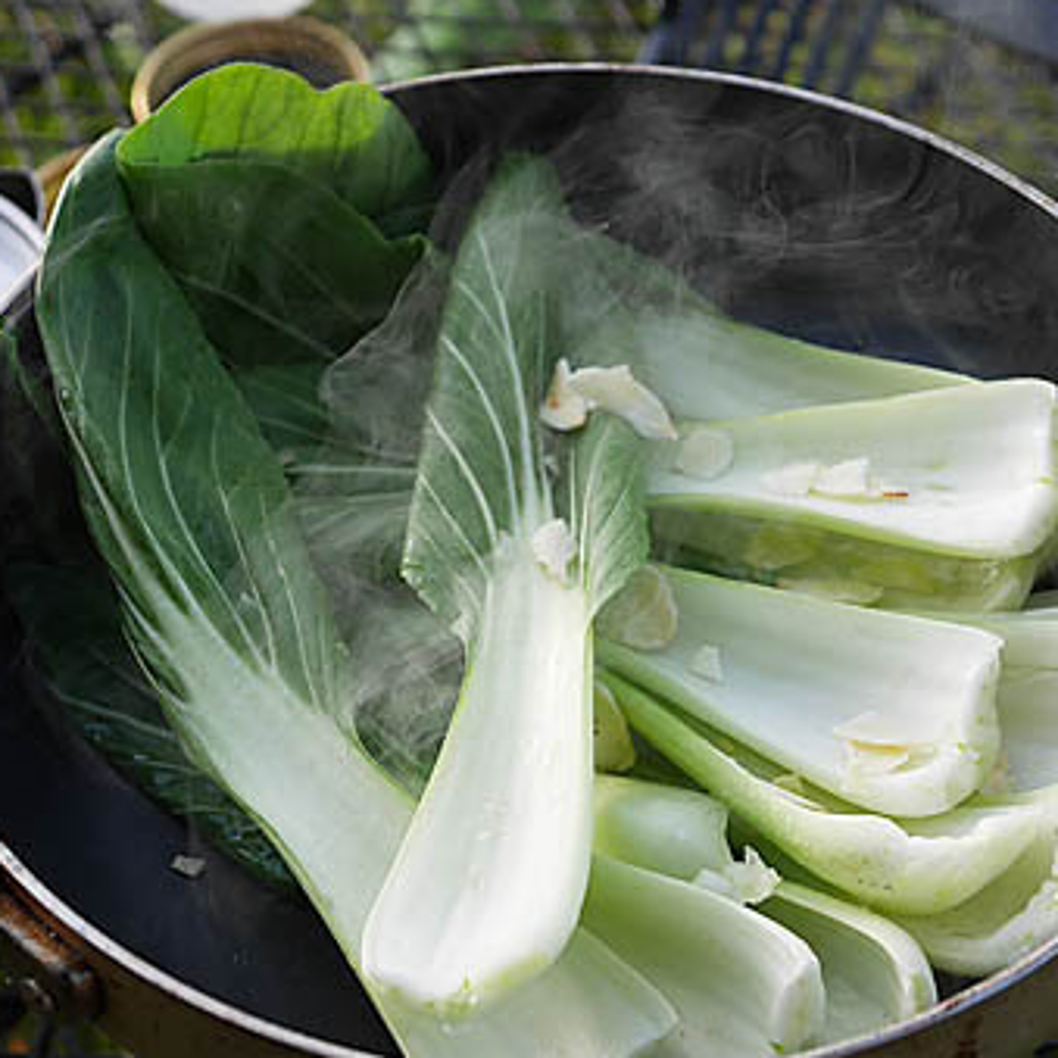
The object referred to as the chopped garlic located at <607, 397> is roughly 22 millimeters long.
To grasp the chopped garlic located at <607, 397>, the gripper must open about 14 millimeters.
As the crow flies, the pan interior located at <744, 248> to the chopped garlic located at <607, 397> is 60 millimeters.
